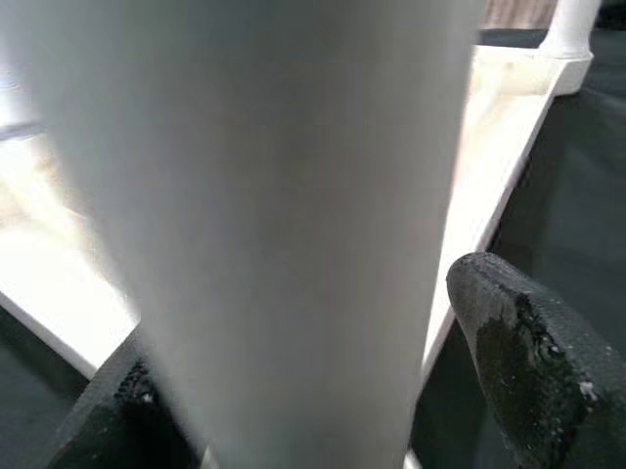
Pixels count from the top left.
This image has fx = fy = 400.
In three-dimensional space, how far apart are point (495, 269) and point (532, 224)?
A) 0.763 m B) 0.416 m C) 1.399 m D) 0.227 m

D

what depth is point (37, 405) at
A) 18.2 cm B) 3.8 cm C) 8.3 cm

A

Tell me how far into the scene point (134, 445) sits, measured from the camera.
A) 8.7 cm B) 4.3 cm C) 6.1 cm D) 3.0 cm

C

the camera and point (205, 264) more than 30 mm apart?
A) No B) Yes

B

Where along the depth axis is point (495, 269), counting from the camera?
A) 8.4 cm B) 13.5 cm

A

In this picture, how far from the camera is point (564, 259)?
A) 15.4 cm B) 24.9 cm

B

